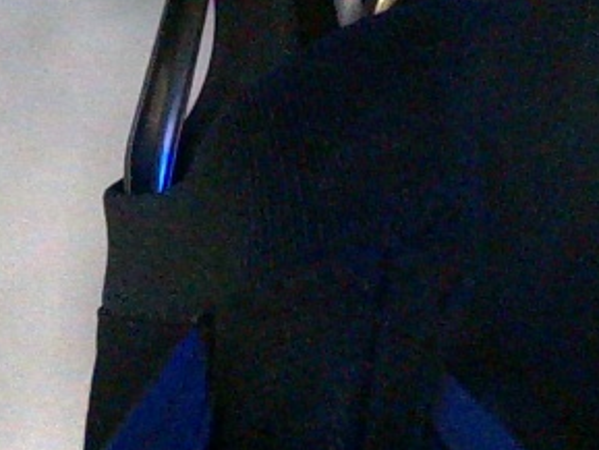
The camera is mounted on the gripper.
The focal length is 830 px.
The distance between the lens and the point at x=338, y=318 is 3.1 inches.
Measured point to point, the point at x=428, y=370 and the point at x=338, y=318 are 0.4 inches apart.
The distance from the camera to the point at x=295, y=438 is 3.0 inches.
Along the camera's viewing axis, the point at x=305, y=382 is 3.0 inches out.
The straight-line distance between the point at x=295, y=438 and the point at x=247, y=150 is 1.2 inches.
The depth of the point at x=264, y=368 is 3.1 inches.
From the point at x=264, y=368 to the point at x=249, y=254 it is 0.5 inches.
